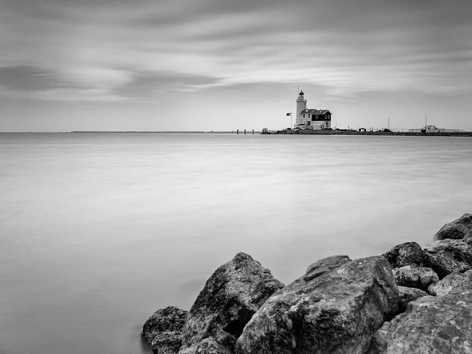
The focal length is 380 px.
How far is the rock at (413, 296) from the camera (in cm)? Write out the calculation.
Opposite edges: (398, 295), (428, 295)
Actual size ≈ 24.3 cm
Apparent size = 428 - 398 = 30 px
Depth = focal length * actual size / apparent size = 380 * 24.3 / 30 = 307.8 cm
